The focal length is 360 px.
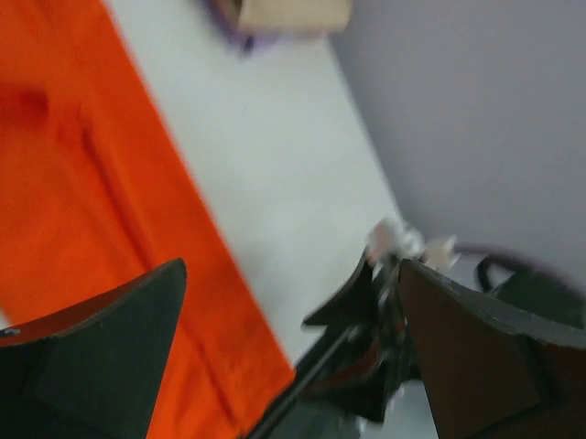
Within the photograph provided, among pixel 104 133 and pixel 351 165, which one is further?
pixel 351 165

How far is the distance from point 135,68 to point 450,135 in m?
0.564

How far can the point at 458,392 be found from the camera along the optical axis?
9.6 centimetres

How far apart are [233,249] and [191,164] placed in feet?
0.368

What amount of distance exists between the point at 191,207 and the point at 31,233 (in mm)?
153

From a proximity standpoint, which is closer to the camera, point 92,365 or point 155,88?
point 92,365

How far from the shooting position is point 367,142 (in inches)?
27.20

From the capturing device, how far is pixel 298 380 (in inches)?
19.02

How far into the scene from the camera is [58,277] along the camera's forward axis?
31.3 cm

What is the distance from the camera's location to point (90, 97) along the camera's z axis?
1.150ft

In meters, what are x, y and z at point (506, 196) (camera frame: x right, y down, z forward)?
(0.406, -0.058, 0.673)

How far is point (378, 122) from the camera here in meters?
0.769

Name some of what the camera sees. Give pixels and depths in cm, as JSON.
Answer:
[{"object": "orange cloth", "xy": [82, 183], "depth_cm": 33.8}]

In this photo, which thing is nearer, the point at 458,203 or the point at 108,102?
the point at 108,102

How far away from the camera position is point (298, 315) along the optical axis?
0.495 meters

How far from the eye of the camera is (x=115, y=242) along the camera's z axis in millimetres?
349

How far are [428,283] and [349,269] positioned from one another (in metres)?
0.467

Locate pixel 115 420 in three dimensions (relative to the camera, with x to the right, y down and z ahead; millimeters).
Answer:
(-46, 50, 92)
